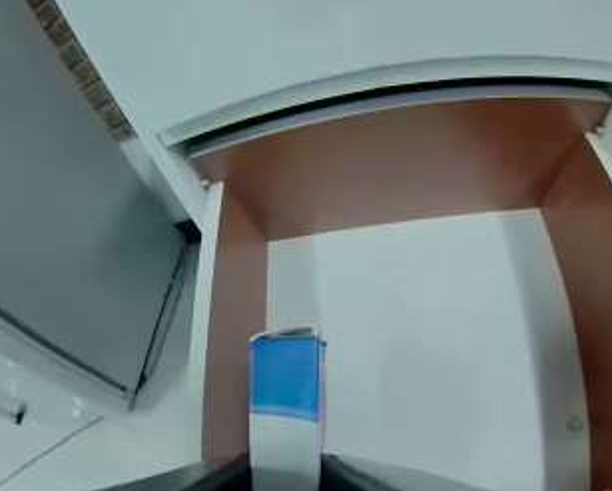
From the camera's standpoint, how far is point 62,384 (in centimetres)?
39.2

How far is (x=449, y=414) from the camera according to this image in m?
0.20

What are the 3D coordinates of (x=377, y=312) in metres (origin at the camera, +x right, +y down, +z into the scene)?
(0.062, 0.056, 0.251)

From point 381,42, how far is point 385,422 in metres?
0.25

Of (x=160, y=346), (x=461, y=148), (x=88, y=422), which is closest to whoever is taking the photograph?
(x=461, y=148)

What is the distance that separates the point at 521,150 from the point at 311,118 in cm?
15.9

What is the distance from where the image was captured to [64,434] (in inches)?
20.09

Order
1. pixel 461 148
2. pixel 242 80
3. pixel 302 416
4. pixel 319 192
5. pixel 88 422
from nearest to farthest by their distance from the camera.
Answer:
pixel 302 416
pixel 242 80
pixel 461 148
pixel 319 192
pixel 88 422

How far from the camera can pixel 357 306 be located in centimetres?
25.7

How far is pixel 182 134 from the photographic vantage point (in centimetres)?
19.1

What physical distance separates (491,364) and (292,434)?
7.79 inches

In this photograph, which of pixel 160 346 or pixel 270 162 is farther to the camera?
pixel 160 346

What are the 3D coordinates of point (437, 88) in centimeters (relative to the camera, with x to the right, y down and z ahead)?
(7.8, -9.6, 17.1)

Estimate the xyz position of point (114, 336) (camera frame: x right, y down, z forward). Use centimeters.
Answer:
(-42.0, 18.7, 56.8)

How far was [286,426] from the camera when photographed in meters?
0.09

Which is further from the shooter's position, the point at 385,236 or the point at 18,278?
the point at 18,278

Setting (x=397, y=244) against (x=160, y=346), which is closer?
(x=397, y=244)

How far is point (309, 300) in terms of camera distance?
10.54 inches

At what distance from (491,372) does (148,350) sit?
72.8cm

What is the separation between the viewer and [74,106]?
0.57 meters

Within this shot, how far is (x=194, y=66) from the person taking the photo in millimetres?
162

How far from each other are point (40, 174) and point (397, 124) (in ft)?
2.05

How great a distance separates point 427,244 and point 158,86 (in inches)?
9.67
